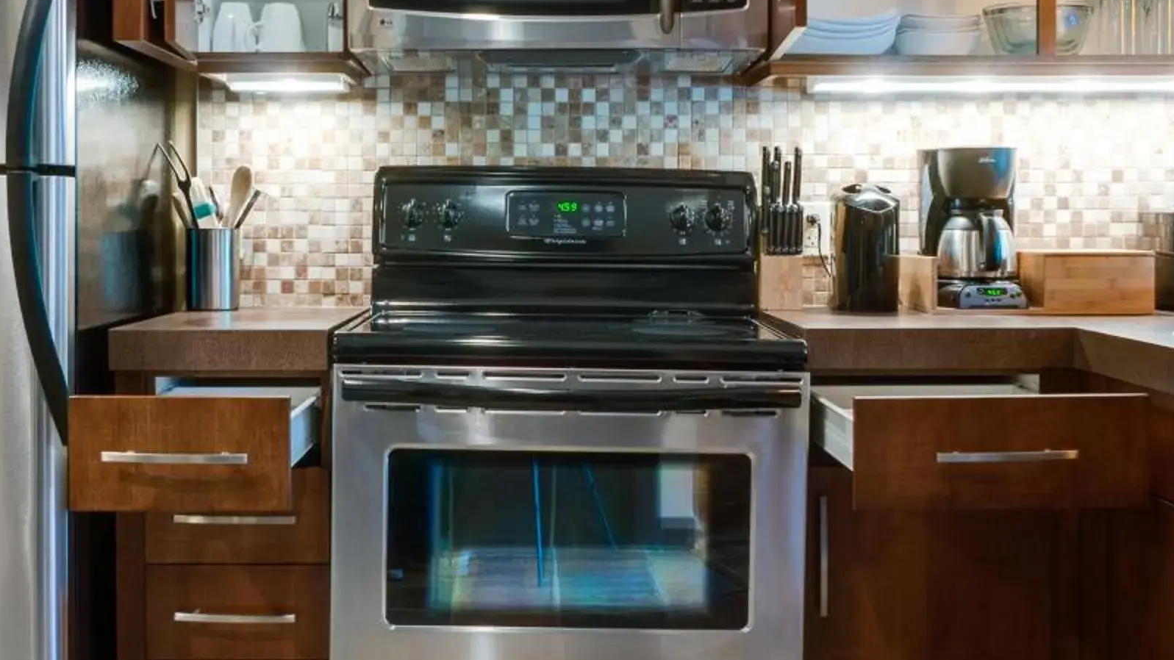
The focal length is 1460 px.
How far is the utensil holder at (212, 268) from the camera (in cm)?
259.2
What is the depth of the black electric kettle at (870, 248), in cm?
249.6
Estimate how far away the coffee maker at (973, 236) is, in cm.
269.3
